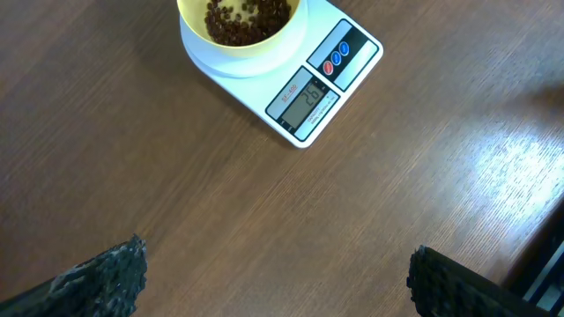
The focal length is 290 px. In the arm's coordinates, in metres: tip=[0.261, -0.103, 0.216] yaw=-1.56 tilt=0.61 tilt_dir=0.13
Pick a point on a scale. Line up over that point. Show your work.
Scale: pixel (294, 84)
Where the gripper would land: (296, 219)
Error right in the picture ≈ -0.002 m
Error up in the picture ≈ 0.149 m
Picture right, in the arm's axes = (cos(yaw), sin(yaw)) = (cos(-1.56), sin(-1.56)) = (0.011, -1.000)
Picture up, in the arm's axes = (-sin(yaw), cos(yaw)) = (1.000, 0.011)
Move = error right × picture right + error up × picture up = -0.002 × (0.011, -1.000) + 0.149 × (1.000, 0.011) = (0.149, 0.004) m
Goal = tip + move = (0.261, -0.103) + (0.149, 0.004) = (0.410, -0.099) m
Length of the move = √(0.149² + 0.004²) = 0.149 m
Already lined up (within 0.02 m)? 0.149 ≥ 0.02, so no
